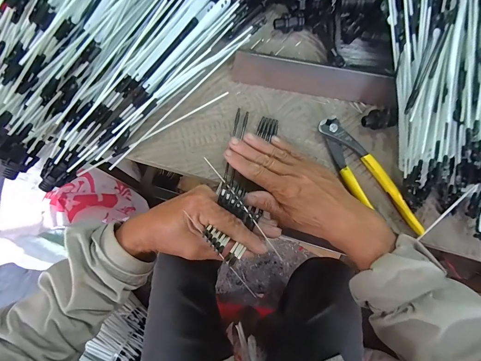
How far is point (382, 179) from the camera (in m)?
0.32
